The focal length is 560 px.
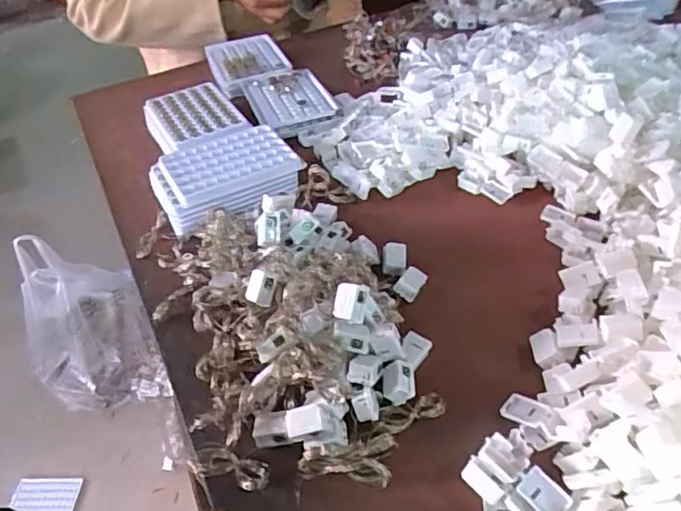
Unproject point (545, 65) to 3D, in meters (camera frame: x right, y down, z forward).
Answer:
(0.225, -0.209, 0.615)

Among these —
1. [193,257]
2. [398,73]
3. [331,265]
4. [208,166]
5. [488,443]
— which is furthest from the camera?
[398,73]

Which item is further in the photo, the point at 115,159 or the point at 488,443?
the point at 115,159

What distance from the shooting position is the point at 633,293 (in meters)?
0.409

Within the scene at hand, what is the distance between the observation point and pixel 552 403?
372mm

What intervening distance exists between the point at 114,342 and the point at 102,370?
0.224 ft

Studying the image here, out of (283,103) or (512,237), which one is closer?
(512,237)

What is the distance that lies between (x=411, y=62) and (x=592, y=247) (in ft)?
1.211

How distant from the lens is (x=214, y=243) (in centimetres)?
47.4

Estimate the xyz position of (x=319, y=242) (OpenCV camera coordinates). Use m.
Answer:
(-0.018, -0.011, 0.468)

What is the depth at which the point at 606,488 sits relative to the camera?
321mm

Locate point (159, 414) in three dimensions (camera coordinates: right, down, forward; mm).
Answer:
(-386, 338, 1194)

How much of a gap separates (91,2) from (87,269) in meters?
0.542

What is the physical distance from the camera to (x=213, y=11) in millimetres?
912

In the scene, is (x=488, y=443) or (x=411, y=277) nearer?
(x=488, y=443)

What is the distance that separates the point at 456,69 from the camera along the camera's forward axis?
707 mm

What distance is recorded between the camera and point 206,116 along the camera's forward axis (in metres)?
0.654

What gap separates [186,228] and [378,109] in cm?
28.2

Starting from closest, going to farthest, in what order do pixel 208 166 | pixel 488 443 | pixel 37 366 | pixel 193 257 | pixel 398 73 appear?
pixel 488 443
pixel 193 257
pixel 208 166
pixel 398 73
pixel 37 366

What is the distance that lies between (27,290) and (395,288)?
99.1cm

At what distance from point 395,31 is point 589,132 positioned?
0.415 m

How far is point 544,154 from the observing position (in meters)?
0.544

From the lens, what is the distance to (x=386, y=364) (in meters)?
0.402
